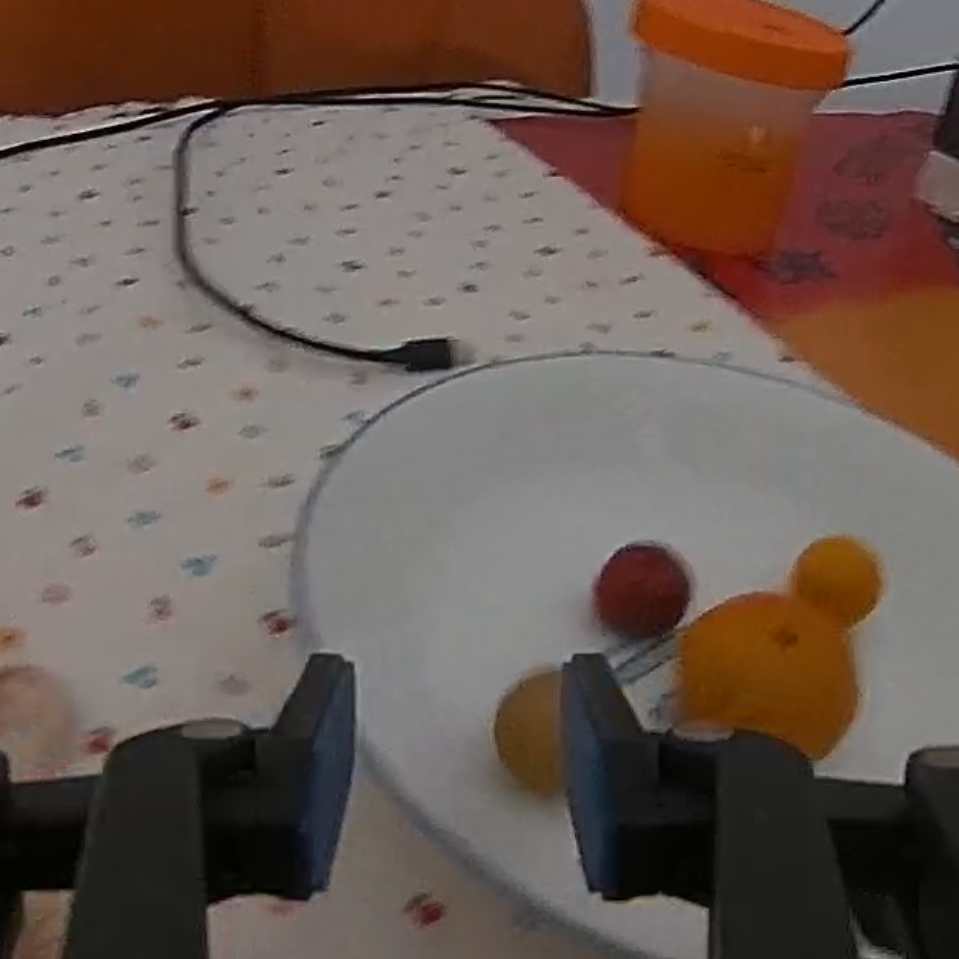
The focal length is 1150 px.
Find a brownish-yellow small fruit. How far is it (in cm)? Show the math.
Location: (524, 704)
Edges: (526, 675), (528, 789)
Size in the image = sqrt((528 - 526)**2 + (789 - 675)**2) = 114 px
True size ~ 2.4 cm
Depth = focal length * true size / size in the image = 1150 * 2.4 / 114 = 24.2 cm
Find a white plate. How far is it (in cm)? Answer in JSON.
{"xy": [457, 532], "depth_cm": 28.6}
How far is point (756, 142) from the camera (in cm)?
48.4
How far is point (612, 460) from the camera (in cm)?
32.2
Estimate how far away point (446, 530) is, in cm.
28.4
